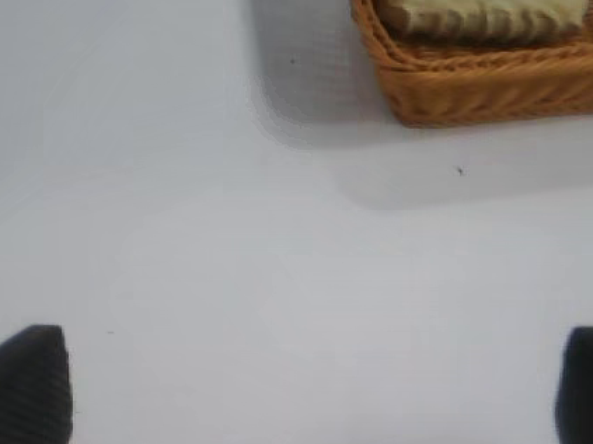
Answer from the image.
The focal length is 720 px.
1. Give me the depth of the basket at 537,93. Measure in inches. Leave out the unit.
15.9
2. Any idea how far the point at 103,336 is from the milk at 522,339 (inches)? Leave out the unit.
Not visible.
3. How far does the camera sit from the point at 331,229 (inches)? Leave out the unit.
15.6
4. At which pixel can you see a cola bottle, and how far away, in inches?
Cola bottle not visible.
